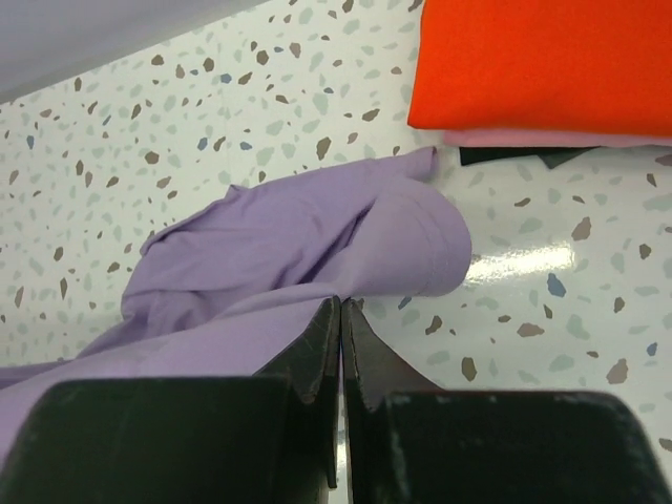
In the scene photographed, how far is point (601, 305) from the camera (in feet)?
1.112

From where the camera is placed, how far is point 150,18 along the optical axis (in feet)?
1.665

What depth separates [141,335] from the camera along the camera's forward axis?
1.403 feet

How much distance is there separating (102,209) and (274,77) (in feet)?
0.870

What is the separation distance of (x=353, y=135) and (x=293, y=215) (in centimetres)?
10.2

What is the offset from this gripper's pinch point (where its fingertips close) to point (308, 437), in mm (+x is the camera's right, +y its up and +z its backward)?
(-3, -3, 101)

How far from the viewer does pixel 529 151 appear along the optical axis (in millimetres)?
368

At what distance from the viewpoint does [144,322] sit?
43.1cm

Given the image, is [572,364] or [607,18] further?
[572,364]

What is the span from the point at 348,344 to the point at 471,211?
30.7 cm

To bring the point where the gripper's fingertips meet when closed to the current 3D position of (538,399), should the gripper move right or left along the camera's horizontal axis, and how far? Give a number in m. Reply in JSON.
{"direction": "right", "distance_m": 0.017}

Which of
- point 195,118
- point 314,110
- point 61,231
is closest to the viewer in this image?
point 314,110

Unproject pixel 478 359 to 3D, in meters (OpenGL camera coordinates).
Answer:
(0.117, -0.088, -0.361)

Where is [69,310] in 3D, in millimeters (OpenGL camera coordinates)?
(-334, -63, -497)

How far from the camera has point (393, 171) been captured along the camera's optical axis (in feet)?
1.270

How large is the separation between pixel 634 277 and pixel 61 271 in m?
0.616

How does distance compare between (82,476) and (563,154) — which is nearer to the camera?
(82,476)

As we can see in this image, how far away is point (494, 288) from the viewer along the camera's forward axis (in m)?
0.365

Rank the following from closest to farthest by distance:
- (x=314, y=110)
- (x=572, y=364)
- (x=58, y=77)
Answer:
(x=572, y=364) → (x=314, y=110) → (x=58, y=77)

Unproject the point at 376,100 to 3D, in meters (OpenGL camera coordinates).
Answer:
(0.033, 0.161, -0.420)

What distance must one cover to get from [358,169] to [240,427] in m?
0.383

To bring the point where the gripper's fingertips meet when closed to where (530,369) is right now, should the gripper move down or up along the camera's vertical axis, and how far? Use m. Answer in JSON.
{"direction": "down", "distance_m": 0.076}

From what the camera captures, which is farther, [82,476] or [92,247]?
[92,247]

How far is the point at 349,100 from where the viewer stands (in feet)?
1.406

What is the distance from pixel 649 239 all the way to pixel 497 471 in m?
0.390

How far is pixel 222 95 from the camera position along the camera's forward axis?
475 millimetres

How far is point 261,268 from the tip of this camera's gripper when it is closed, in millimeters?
266
